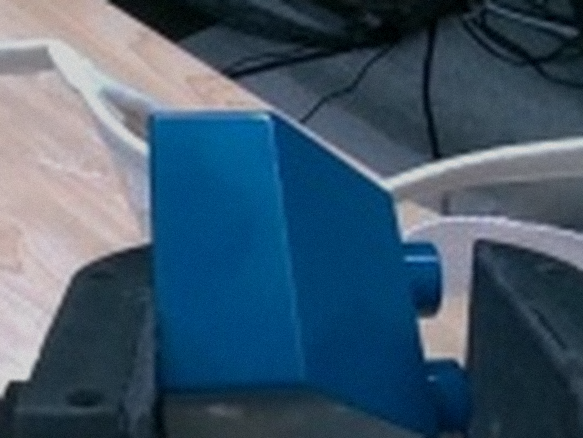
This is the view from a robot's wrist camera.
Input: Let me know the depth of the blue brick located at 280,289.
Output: The distance between the lens and the blue brick located at 280,289 is 9.1 cm.
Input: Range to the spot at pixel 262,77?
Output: The distance from the camera to the spot at pixel 262,77 comes out to 173.5 cm.
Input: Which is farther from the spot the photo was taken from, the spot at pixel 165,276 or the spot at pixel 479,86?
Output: Between the spot at pixel 479,86 and the spot at pixel 165,276, the one that lies farther from the camera is the spot at pixel 479,86.
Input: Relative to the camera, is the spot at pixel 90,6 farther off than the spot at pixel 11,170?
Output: yes
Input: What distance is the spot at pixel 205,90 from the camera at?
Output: The picture puts the spot at pixel 205,90 at a depth of 54.0 cm.
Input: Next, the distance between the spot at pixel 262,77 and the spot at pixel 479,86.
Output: The straight-line distance between the spot at pixel 262,77 and the spot at pixel 479,86 is 41.5 cm.
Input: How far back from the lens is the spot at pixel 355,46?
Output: The camera is separated from the spot at pixel 355,46 by 182.2 cm.
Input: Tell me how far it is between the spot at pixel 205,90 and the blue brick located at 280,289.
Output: distance from the spot at pixel 205,90 to the blue brick located at 280,289 is roughly 45.8 cm
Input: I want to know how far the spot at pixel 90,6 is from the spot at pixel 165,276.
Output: A straight line from the spot at pixel 90,6 to the spot at pixel 165,276 would be 52.4 cm long.
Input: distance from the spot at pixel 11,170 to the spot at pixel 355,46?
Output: Measured in 3D, the distance from the spot at pixel 11,170 to the spot at pixel 355,46 is 141.5 cm.
